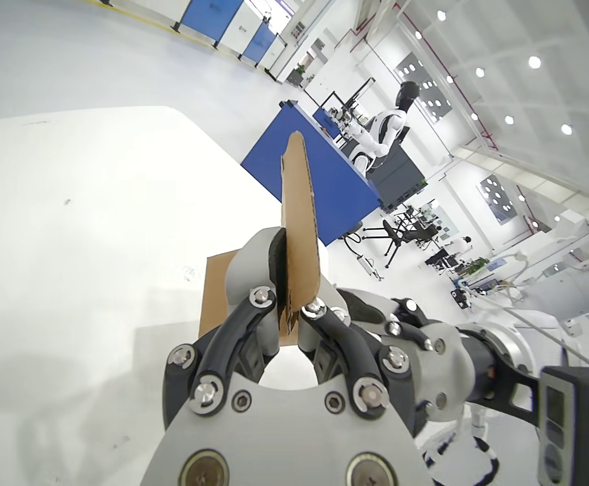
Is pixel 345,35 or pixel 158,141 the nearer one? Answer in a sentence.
Pixel 158,141 is closest.

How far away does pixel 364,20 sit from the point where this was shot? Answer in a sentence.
It's roughly 5.88 meters from the lens.

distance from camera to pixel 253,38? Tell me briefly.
Approximately 4.79 meters.

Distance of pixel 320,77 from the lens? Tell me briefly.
Roughly 6.64 meters.

